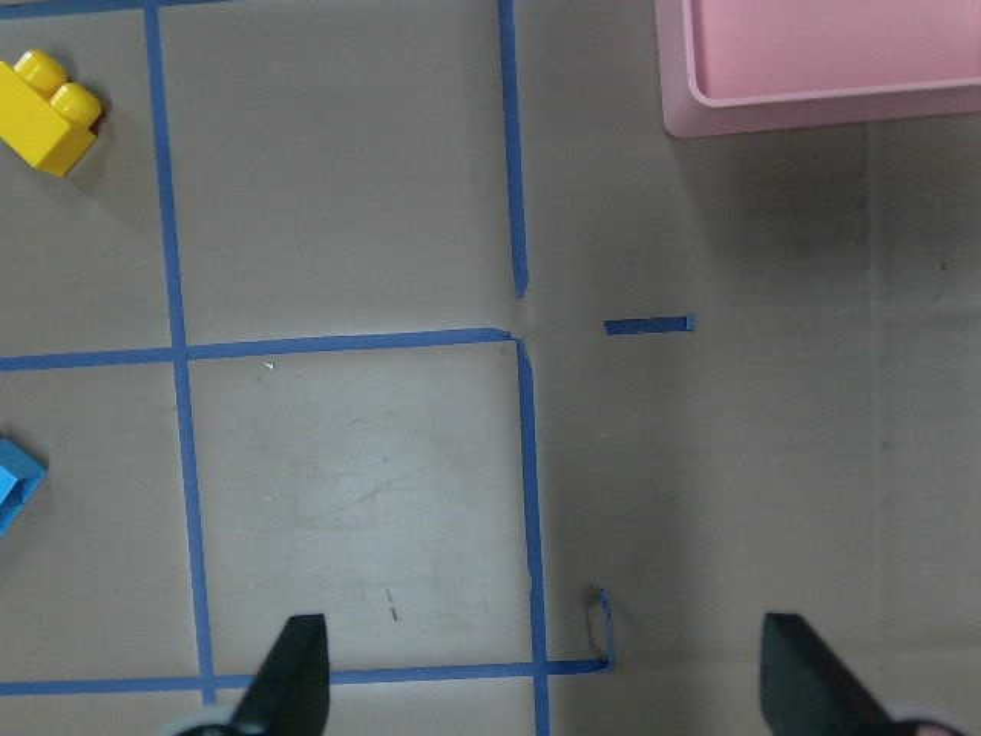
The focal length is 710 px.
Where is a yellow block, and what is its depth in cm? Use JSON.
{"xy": [49, 114], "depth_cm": 45.8}
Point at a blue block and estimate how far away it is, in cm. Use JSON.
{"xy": [22, 474], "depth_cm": 48.3}
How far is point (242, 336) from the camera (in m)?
0.495
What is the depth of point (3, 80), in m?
0.457
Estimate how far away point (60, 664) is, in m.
0.514
